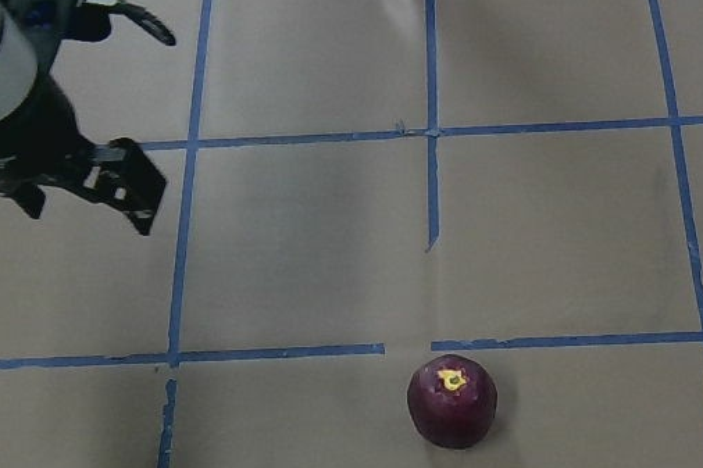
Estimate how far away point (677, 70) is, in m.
0.996
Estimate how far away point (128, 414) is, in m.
0.873
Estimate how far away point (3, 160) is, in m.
0.607
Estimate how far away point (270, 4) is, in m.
1.065
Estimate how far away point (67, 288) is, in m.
0.937
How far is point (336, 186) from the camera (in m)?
0.960
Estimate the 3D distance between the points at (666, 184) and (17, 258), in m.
0.636
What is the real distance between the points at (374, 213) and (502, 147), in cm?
14.7
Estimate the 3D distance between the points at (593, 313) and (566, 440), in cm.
13.0
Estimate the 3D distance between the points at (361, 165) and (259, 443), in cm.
30.3
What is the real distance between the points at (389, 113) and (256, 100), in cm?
14.3
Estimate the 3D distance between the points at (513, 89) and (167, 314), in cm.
41.7
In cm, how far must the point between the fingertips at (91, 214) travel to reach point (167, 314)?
17.6
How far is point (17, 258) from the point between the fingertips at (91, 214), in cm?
24.1
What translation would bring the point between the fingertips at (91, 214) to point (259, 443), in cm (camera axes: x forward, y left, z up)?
10.7, -11.3, -18.6
